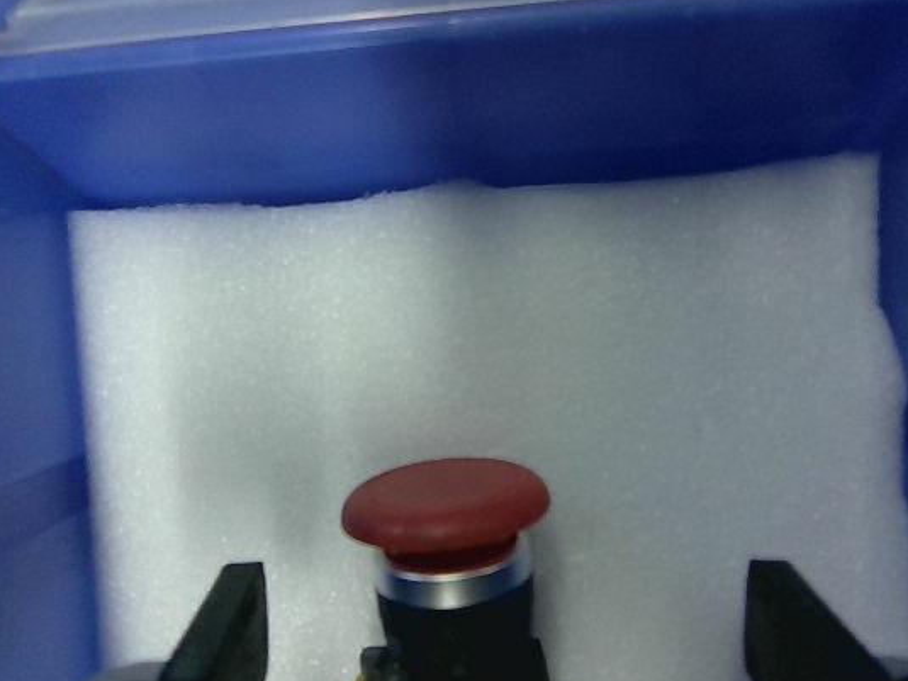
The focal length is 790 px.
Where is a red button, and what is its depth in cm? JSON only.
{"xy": [442, 513], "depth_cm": 13.4}
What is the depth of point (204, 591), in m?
0.169
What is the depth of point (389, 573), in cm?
13.9
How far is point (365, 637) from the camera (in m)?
0.168
